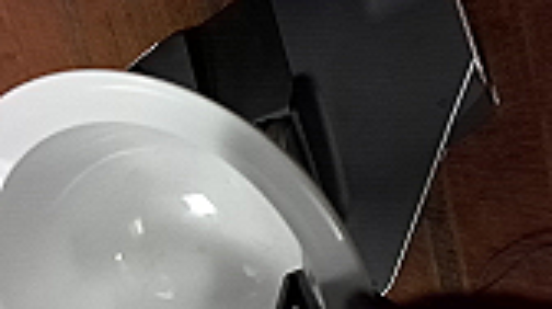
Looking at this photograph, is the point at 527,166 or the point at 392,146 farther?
the point at 527,166

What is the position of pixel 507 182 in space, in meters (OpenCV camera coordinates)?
(0.461, 0.056, 0.588)

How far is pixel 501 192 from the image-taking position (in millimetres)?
596

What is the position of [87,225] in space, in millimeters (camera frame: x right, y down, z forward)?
(-100, 38, 157)

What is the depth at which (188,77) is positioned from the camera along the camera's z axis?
557 mm

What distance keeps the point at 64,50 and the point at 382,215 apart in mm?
1369

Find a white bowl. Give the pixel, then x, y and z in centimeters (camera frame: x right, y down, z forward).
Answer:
(156, 205), at (-6.5, 2.8, 16.2)

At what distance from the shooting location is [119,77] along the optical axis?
4.44 inches

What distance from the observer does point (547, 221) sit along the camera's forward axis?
1.870 ft

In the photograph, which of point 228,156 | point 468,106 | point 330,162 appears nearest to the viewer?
point 228,156

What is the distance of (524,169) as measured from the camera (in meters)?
0.572

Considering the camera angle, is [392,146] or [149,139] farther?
[392,146]

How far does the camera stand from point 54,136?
0.428 feet

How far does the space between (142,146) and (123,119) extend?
0.025 m

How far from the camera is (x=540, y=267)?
58.7 centimetres

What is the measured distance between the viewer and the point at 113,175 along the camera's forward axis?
15.3 centimetres

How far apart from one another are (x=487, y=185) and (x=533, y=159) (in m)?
0.090
